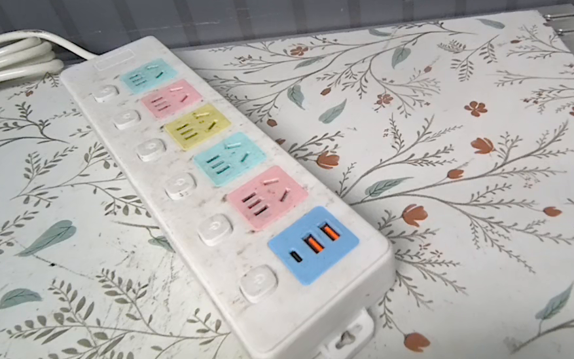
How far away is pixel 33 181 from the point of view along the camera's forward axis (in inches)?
13.69

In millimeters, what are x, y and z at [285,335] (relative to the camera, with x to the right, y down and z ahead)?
(1, 61, 189)

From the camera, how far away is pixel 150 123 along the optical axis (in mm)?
316

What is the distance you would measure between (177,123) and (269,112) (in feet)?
0.237

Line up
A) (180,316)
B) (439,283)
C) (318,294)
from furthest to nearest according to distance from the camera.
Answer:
(180,316), (439,283), (318,294)

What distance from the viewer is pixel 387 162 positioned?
28.9 centimetres

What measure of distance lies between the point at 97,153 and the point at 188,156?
0.107m

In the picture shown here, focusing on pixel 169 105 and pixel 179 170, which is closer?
pixel 179 170

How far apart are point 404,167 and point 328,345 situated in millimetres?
124

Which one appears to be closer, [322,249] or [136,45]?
[322,249]

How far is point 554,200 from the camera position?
235 millimetres

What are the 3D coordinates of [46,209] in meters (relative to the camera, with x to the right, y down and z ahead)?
(-0.148, 0.018, 0.324)

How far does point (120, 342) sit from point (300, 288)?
0.325ft

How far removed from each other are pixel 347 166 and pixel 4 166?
248 millimetres

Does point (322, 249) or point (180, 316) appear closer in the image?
point (322, 249)

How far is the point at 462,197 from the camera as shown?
0.832ft

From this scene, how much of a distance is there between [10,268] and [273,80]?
21.1 cm

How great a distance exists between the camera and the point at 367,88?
349 mm

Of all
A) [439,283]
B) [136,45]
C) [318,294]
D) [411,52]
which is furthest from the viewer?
[136,45]

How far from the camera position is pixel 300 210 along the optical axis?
9.19 inches

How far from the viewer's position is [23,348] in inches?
9.99

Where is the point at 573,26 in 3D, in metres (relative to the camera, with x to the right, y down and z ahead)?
(0.279, -0.141, 0.380)

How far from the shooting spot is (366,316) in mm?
212
